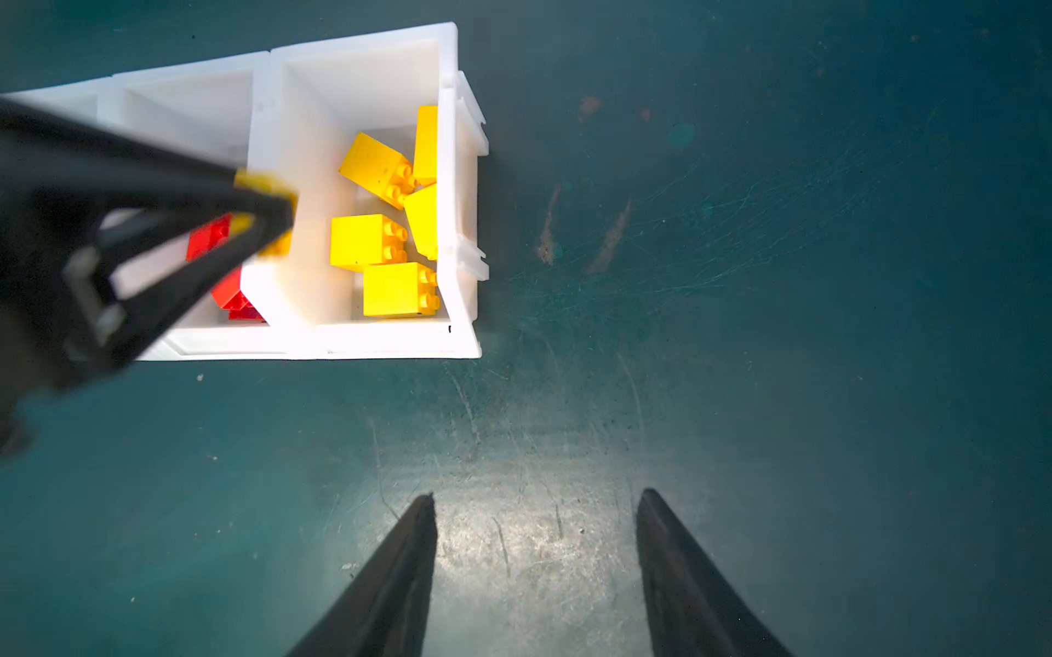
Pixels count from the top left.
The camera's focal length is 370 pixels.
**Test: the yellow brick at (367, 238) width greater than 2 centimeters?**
yes

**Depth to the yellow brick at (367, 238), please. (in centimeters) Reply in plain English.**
The depth is 25.6 centimeters.

